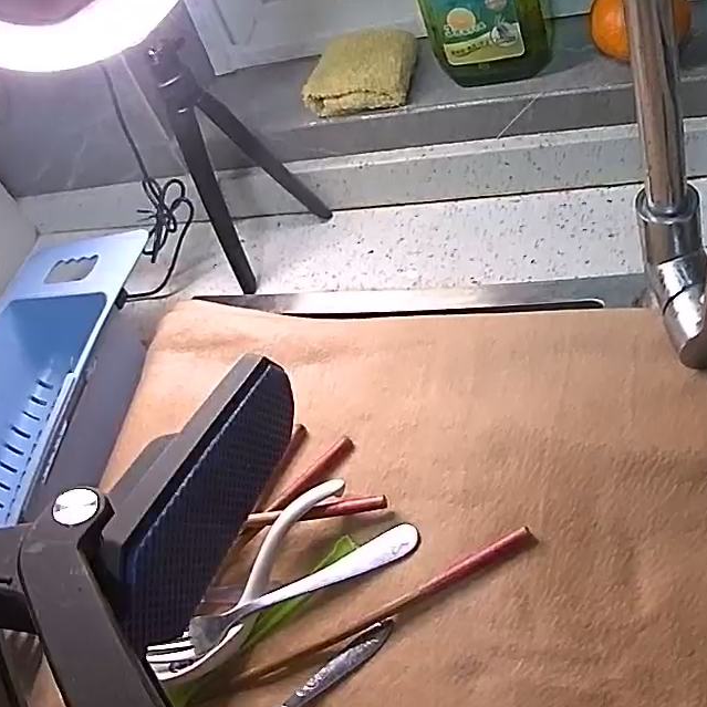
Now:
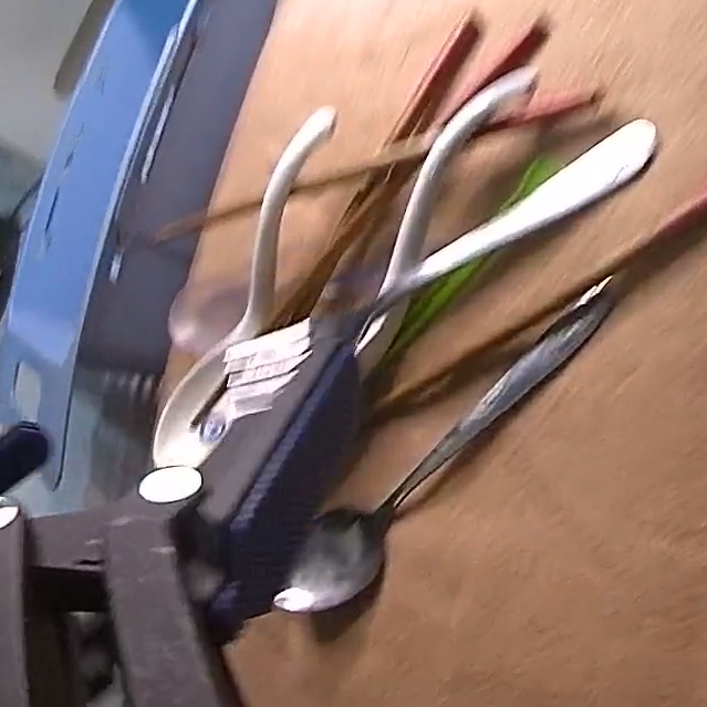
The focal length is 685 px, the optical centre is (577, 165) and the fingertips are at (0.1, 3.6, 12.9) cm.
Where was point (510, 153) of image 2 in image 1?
[325, 529]
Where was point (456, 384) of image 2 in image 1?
[290, 671]
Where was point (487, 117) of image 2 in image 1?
[311, 508]
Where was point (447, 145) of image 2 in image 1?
[285, 522]
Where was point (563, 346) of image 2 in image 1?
[360, 654]
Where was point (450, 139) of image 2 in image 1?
[287, 519]
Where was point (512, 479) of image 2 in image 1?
out of view
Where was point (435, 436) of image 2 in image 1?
[277, 702]
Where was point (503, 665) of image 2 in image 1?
out of view
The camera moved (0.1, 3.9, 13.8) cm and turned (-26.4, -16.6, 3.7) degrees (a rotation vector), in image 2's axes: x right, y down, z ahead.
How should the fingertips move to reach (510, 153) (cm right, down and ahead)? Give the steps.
Same point in image 1: (325, 529)
Lens distortion: too large to triangulate
Depth by eye: about 24.7 cm
Right of the camera = (x - centre x) * depth / focal length = (510 - 577) * 24.7 / 685 = -2.4 cm
Down from the camera = (y - centre y) * depth / focal length = (153 - 165) * 24.7 / 685 = -0.4 cm
Offset = (right, down, depth) - fingertips = (-2.4, -0.4, 24.7) - (0.1, 3.6, 12.9) = (-2.5, -4.0, 11.8) cm
If I closed now, would that point be between the fingertips? no
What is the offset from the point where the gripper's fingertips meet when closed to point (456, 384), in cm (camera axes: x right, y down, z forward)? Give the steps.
Same point in image 1: (290, 671)
Lens distortion: too large to triangulate
Depth by eye: about 21.8 cm
Right of the camera: about -4.0 cm
Down from the camera: about 7.3 cm
Offset = (right, down, depth) - fingertips = (-4.0, 7.3, 21.8) - (0.1, 3.6, 12.9) = (-4.1, 3.7, 8.9) cm
If I closed now, would that point be between the fingertips? no
